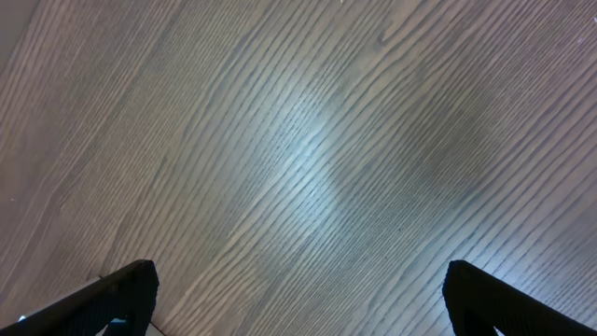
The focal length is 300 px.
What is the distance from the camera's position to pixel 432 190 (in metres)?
0.303

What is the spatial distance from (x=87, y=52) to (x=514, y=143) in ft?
1.597

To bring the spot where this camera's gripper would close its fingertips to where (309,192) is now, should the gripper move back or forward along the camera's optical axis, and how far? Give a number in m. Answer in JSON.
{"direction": "forward", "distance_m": 0.233}

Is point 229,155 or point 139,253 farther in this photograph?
point 139,253

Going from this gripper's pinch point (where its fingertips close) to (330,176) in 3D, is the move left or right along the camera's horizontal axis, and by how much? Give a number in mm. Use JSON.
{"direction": "right", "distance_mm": 37}

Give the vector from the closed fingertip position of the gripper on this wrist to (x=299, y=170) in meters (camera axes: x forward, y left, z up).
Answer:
(0.233, -0.005, 0.031)

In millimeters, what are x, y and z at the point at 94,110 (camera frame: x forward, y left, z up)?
(374, 251, 70)

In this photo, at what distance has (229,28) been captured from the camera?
13.02 inches

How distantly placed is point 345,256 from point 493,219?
0.493 feet

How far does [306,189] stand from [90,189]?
0.280m

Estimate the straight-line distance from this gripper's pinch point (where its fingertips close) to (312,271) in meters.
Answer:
0.253

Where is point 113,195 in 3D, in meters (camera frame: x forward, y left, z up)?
(0.378, 0.230, -0.036)

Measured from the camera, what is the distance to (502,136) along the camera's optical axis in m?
0.286

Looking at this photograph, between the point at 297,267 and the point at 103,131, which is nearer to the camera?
the point at 297,267

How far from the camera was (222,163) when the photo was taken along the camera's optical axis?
345 millimetres

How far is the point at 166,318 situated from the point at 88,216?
166mm

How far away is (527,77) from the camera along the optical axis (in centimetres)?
27.8

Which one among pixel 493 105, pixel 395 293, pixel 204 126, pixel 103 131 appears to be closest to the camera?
pixel 493 105

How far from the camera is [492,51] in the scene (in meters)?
0.282

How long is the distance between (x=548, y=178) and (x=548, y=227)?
46 millimetres

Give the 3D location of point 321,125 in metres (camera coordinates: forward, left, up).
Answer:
(0.319, -0.027, 0.043)

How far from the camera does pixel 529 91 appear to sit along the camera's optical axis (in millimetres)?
278

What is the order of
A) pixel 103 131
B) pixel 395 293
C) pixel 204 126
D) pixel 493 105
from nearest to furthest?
pixel 493 105 → pixel 395 293 → pixel 204 126 → pixel 103 131

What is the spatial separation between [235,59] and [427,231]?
273 mm

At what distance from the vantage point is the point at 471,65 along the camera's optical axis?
0.286 metres

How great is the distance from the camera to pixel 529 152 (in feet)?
0.926

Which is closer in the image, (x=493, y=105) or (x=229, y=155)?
(x=493, y=105)
